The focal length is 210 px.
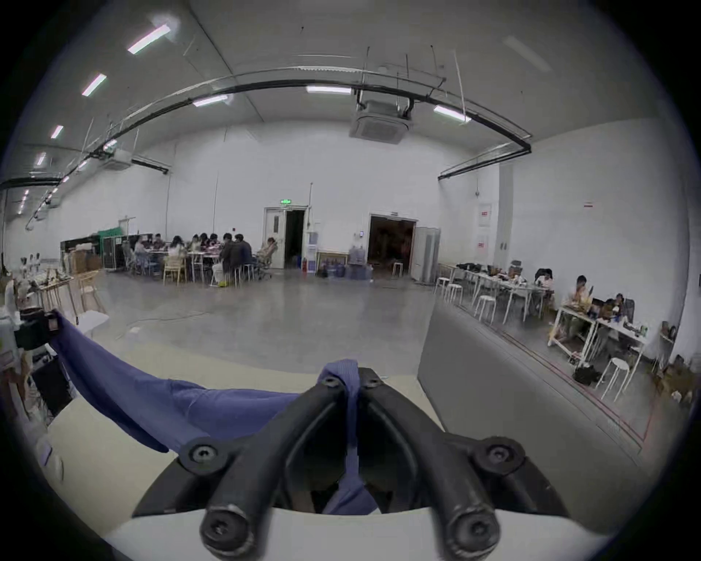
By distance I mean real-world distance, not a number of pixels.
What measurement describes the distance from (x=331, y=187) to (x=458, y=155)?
505.2cm

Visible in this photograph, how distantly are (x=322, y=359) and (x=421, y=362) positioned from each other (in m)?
1.34

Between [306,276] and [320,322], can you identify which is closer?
[320,322]

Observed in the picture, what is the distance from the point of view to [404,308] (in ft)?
13.39

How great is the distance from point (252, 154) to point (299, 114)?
210.2 cm

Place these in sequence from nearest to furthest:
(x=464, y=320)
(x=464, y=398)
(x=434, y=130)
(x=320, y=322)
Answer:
(x=464, y=398)
(x=464, y=320)
(x=320, y=322)
(x=434, y=130)

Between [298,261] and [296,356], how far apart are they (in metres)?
5.28

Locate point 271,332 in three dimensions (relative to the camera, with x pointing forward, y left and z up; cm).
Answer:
(260.0, 105.1, -70.1)

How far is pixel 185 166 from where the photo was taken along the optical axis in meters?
5.46

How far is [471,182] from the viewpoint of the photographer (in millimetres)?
6587

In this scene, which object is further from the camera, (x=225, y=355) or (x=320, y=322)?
(x=320, y=322)

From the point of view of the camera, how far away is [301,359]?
2.10m

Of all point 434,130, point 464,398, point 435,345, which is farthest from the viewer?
point 434,130

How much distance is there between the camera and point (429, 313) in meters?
3.87

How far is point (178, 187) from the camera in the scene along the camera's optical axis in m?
5.60

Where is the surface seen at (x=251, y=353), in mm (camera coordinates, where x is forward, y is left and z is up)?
(2048, 1103, -813)

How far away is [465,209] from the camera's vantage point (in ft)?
22.36

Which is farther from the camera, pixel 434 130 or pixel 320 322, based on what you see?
pixel 434 130

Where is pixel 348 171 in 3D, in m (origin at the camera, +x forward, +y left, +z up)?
(6.230, 0.045, 3.603)

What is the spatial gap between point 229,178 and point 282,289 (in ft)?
15.51

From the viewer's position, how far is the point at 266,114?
503.6 centimetres

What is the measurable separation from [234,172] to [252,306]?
5315mm

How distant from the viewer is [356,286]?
5.53 m
